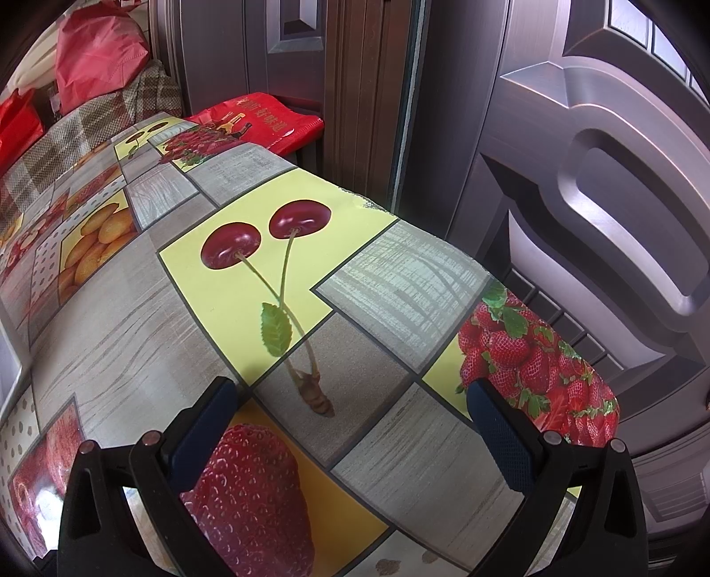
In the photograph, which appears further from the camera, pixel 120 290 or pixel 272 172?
pixel 272 172

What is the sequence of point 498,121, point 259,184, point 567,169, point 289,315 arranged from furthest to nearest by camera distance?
point 498,121
point 567,169
point 259,184
point 289,315

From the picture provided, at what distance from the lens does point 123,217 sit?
17.2 cm

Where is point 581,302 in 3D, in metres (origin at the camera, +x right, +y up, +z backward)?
(0.344, -0.002, -0.302)

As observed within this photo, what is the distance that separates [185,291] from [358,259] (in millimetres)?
100

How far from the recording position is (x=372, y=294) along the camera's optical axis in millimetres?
133

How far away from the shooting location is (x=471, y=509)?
0.08m

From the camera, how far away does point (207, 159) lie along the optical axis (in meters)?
0.21

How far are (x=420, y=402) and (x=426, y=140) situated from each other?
1.218ft

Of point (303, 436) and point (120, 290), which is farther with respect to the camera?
point (120, 290)

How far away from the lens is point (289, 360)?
115 millimetres

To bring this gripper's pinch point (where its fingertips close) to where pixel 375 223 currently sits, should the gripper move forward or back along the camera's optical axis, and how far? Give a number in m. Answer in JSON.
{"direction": "forward", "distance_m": 0.030}

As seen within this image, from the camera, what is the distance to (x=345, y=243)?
151mm

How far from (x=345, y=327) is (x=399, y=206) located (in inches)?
10.80

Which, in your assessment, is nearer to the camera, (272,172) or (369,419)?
(369,419)

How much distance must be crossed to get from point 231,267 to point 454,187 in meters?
0.35

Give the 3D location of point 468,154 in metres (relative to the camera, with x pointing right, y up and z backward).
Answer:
(0.162, 0.203, -0.317)

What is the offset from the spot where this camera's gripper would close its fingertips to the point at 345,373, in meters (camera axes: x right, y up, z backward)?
(-0.004, 0.006, 0.016)

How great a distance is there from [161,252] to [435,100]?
0.37 m

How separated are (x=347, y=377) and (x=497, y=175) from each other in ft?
1.15

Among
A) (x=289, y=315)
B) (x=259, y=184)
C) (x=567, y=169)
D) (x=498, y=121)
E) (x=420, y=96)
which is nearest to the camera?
(x=289, y=315)

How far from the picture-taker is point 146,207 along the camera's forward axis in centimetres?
17.7

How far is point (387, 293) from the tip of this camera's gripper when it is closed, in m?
0.04

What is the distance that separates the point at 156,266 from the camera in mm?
144

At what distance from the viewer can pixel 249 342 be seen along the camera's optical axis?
0.392 ft

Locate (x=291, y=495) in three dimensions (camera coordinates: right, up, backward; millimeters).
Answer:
(-23, -75, -84)

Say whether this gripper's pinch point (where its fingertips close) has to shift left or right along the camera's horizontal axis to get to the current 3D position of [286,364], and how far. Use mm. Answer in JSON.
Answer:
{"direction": "left", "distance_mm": 29}
